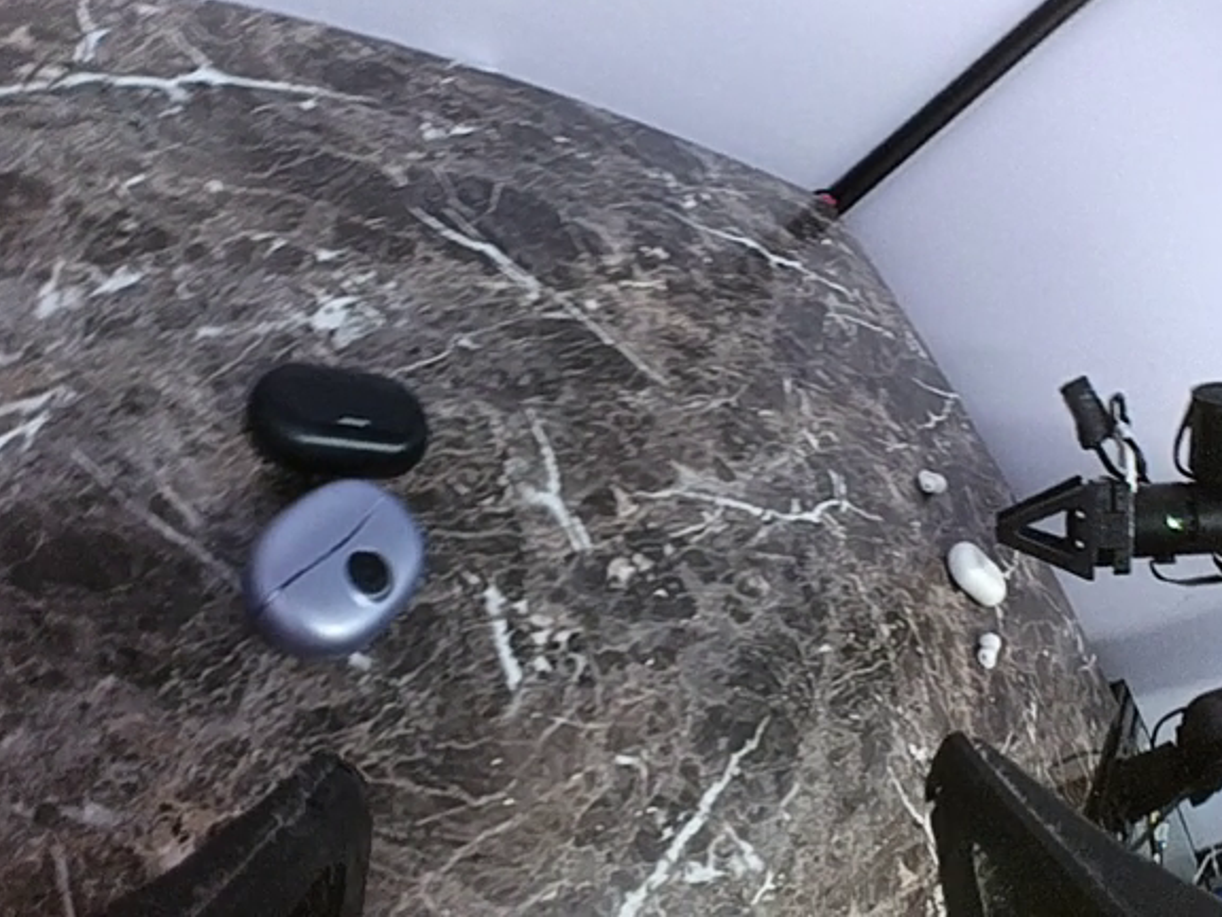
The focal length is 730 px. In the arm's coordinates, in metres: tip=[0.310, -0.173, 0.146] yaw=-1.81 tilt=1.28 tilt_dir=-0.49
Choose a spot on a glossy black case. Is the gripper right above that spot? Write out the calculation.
Glossy black case: at (338, 419)
Spot straight below the gripper: (350, 865)
Error right in the image ≈ -0.042 m
Error up in the image ≈ 0.132 m
Image right, in the arm's axes = (cos(yaw), sin(yaw)) = (cos(-1.81), sin(-1.81)) = (-0.237, -0.972)
Image up, in the arm's axes = (-sin(yaw), cos(yaw)) = (0.972, -0.237)
Move = error right × image right + error up × image up = -0.042 × (-0.237, -0.972) + 0.132 × (0.972, -0.237) = (0.138, 0.010) m
Target = tip + move = (0.310, -0.173) + (0.138, 0.010) = (0.448, -0.163) m
Distance to move = √(0.138² + 0.010²) = 0.138 m
Lined up (within 0.02 m)? 0.138 ≥ 0.02, so no
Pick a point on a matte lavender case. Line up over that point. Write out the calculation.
Matte lavender case: at (332, 567)
Spot straight below the gripper: (350, 865)
Error right in the image ≈ -0.030 m
Error up in the image ≈ 0.078 m
Image right, in the arm's axes = (cos(yaw), sin(yaw)) = (cos(-1.81), sin(-1.81)) = (-0.237, -0.972)
Image up, in the arm's axes = (-sin(yaw), cos(yaw)) = (0.972, -0.237)
Move = error right × image right + error up × image up = -0.030 × (-0.237, -0.972) + 0.078 × (0.972, -0.237) = (0.083, 0.011) m
Target = tip + move = (0.310, -0.173) + (0.083, 0.011) = (0.393, -0.162) m
Distance to move = √(0.083² + 0.011²) = 0.084 m
Already lined up (within 0.02 m)? 0.084 ≥ 0.02, so no
